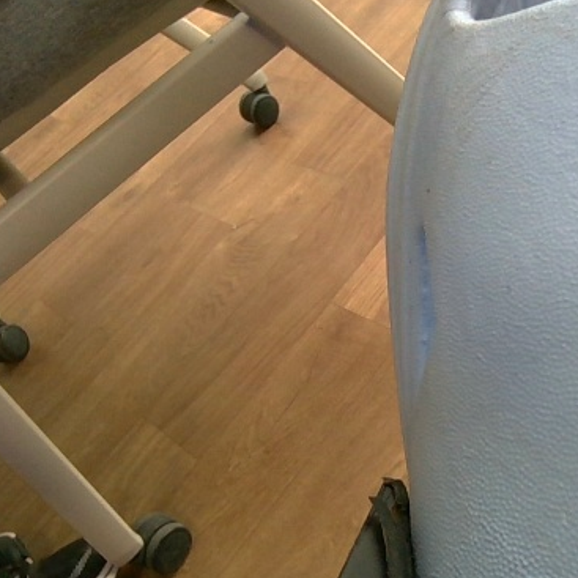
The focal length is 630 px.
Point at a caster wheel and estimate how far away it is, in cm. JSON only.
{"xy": [166, 548], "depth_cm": 61.0}
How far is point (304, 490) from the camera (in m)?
0.626
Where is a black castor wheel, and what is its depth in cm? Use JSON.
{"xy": [260, 111], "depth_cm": 98.1}
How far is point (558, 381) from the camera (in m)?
0.065
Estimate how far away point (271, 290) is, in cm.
79.9
